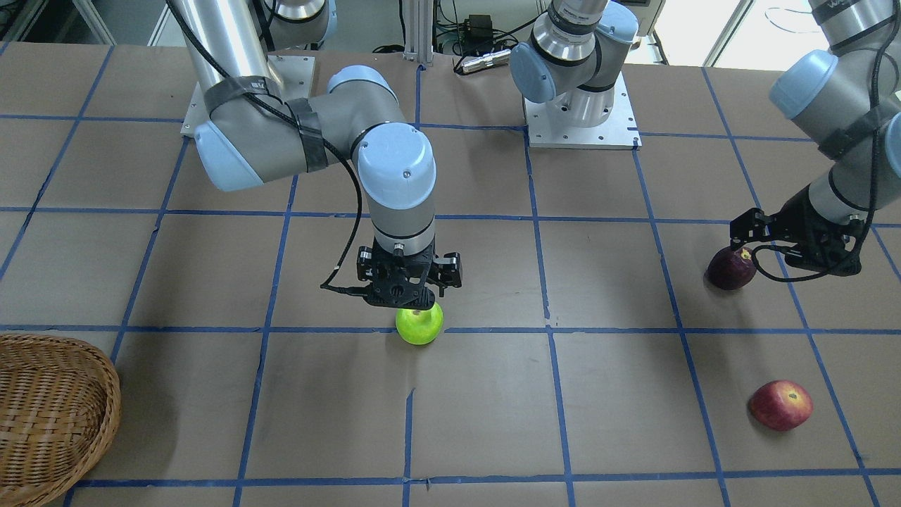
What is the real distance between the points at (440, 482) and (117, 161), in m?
0.892
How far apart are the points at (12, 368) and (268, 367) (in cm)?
38.7
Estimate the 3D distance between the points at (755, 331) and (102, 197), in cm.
125.3
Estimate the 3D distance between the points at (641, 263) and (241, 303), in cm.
74.3
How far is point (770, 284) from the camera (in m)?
0.932
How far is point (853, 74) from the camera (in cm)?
55.7
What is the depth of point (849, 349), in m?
0.870
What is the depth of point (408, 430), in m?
0.769
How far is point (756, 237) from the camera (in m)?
0.746
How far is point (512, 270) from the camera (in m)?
0.922
